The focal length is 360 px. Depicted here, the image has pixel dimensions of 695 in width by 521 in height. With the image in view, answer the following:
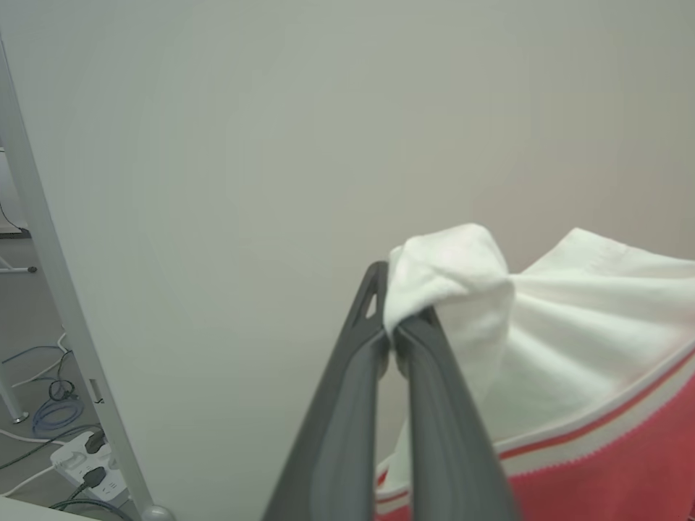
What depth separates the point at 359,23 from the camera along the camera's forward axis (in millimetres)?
243

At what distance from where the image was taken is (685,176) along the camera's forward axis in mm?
255

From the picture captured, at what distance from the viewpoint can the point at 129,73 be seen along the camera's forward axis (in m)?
0.272

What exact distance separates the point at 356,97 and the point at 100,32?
197 millimetres

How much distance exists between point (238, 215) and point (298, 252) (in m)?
0.059

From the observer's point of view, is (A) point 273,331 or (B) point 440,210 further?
(A) point 273,331

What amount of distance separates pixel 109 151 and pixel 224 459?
1.119 feet

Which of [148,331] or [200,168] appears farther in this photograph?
[148,331]

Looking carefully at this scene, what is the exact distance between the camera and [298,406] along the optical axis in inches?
14.81

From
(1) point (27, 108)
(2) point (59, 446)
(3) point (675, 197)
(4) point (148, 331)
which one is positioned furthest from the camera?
(2) point (59, 446)

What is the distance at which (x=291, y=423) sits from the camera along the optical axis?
1.263ft

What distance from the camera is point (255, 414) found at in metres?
0.386

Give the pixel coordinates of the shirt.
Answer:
(675,434)

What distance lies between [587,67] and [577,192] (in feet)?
0.305

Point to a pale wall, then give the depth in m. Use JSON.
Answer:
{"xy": [349, 108], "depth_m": 0.265}

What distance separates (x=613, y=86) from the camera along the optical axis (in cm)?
23.8

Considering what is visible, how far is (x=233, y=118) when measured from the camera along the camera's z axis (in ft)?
0.909

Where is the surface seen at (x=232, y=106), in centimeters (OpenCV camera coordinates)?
(-8.8, -11.9, 27.4)

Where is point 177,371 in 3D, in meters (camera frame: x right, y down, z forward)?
(-0.173, 0.113, 0.376)
